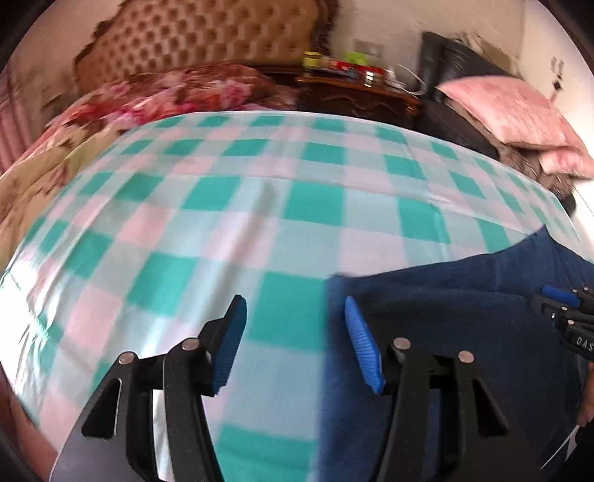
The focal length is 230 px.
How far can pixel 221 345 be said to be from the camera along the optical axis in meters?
0.076

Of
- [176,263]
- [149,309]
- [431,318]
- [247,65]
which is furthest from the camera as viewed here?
[247,65]

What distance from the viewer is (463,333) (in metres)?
0.116

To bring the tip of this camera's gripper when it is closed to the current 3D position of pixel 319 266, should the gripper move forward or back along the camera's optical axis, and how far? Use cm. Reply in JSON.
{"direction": "forward", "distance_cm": 4.4}

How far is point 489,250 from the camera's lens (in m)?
0.186

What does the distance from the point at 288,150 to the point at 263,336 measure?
0.802 ft

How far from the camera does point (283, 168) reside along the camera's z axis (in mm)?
264

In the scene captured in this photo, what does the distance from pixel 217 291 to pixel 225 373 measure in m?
0.091

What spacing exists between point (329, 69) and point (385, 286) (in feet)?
3.903

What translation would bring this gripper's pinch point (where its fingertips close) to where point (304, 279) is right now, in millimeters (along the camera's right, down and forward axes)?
(6, -8, 37)

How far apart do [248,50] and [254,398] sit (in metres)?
1.480

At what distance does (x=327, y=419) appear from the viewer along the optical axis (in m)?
0.101

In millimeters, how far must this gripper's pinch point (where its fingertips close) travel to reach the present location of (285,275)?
41

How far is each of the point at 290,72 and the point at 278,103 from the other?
1.364ft

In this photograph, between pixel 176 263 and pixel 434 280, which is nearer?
pixel 434 280

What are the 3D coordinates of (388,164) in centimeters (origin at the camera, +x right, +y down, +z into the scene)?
(12.5, -10.6, 28.1)

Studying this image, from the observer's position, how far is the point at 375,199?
229 millimetres

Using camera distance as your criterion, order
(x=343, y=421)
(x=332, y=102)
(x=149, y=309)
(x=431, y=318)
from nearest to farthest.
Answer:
(x=343, y=421), (x=431, y=318), (x=149, y=309), (x=332, y=102)

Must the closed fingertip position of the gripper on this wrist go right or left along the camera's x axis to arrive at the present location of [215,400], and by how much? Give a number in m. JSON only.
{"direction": "left", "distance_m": 0.049}

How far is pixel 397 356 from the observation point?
0.222 feet

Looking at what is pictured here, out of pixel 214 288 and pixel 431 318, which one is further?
pixel 214 288

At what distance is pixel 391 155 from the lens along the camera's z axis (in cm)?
30.2

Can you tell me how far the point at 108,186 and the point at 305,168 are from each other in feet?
0.935

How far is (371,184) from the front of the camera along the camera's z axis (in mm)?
249

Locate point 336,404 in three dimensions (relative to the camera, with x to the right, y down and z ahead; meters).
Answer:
(0.023, 0.092, 0.105)

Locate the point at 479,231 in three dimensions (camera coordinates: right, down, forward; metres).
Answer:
(0.214, -0.013, 0.205)

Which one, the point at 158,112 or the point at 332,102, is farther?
the point at 332,102
